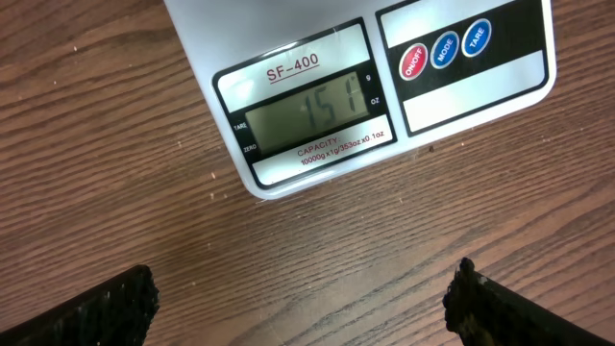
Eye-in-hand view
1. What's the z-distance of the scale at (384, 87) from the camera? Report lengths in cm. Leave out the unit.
13.7
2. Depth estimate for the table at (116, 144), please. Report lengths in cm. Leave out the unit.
15.6
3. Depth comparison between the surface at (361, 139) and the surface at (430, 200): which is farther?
surface at (430, 200)
